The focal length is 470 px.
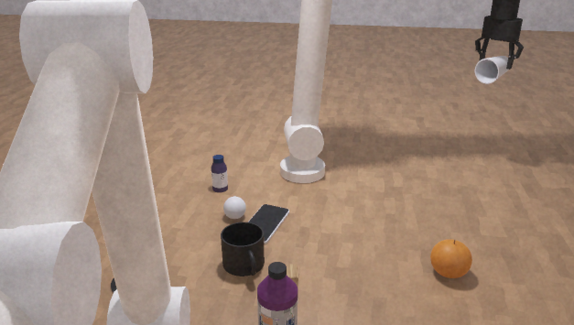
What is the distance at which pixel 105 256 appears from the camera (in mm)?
1043

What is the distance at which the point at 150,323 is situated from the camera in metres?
0.689

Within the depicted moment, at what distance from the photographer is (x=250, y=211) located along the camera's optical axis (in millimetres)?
1216

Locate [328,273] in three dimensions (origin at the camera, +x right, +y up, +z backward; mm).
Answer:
(88, -236, -997)

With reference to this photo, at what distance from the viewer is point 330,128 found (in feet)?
5.685

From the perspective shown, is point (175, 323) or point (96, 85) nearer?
point (96, 85)

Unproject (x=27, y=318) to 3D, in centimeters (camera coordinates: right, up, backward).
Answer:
(-18.2, -10.9, -32.4)

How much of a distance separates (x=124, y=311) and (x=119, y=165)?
0.260 m

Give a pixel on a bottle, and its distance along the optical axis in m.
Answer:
[219, 174], 1.279 m

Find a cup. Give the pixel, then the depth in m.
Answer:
(490, 69), 1.361 m

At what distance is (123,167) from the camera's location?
55.3 centimetres

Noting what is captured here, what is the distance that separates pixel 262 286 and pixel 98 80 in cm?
45.6

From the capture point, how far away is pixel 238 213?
3.796 feet

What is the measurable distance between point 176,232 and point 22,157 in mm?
761

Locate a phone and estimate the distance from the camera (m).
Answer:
(269,220), 1.166 m

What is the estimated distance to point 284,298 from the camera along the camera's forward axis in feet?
2.508

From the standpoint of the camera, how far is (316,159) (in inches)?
55.75

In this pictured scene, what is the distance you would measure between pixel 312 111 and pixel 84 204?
923 millimetres

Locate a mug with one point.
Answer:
(243, 255)
